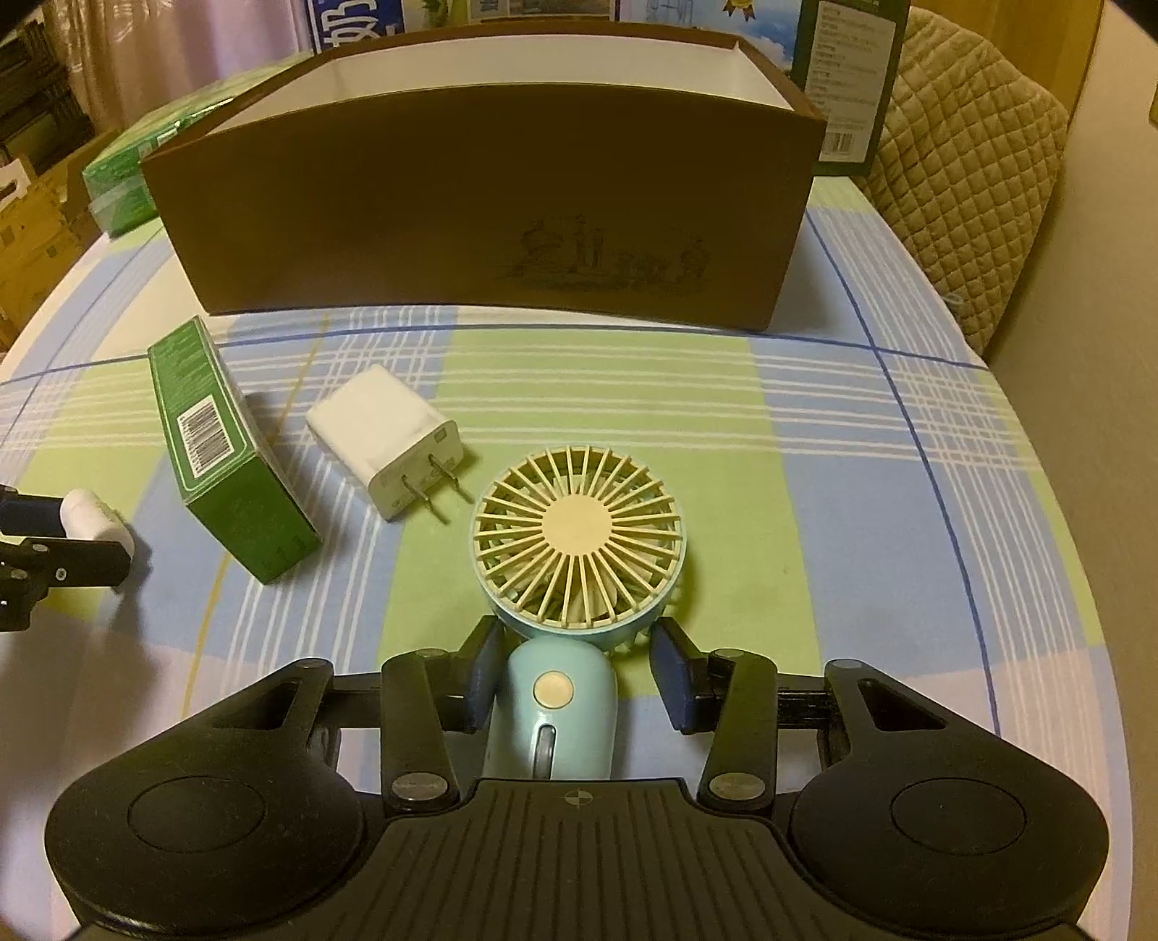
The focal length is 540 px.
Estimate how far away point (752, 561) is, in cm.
18.6
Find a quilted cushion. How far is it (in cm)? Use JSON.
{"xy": [967, 164], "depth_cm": 44.8}
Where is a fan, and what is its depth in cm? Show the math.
Location: (577, 534)
Opposite edges: (472, 527), (683, 560)
Span in pixels = sqrt((683 - 472)^2 + (560 - 527)^2) = 214 px
Physical span: about 5.5 cm
Depth = focal length * physical span / span in pixels = 540 * 5.5 / 214 = 13.9 cm
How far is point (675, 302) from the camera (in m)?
0.248
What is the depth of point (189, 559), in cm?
18.3
